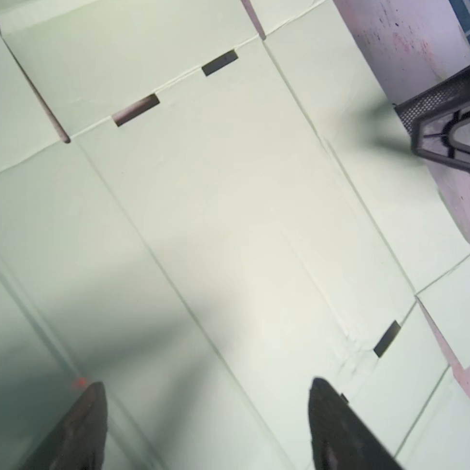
<question>How big is the gap between the gripper tips and the sheet @ (206,191)?
(1) 7.2cm
(2) 14.7cm</question>
<answer>(1)</answer>
